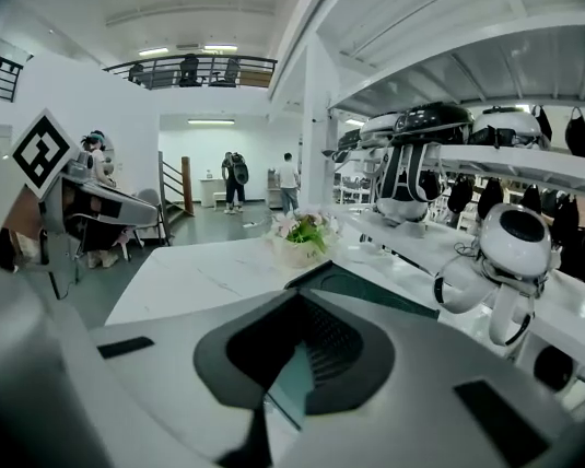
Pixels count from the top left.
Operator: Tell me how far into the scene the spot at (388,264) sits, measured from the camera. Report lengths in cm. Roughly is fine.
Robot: Depth: 130 centimetres.
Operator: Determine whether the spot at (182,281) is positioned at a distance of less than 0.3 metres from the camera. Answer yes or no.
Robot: No.
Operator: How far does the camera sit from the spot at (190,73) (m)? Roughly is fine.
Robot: Roughly 2.46 metres.
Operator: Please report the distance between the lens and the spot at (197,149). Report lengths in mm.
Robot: The spot at (197,149) sits about 3859 millimetres away.
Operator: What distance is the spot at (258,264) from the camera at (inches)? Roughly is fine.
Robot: About 20 inches from the camera.
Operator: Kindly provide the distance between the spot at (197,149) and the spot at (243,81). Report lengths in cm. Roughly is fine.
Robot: That's roughly 217 centimetres.
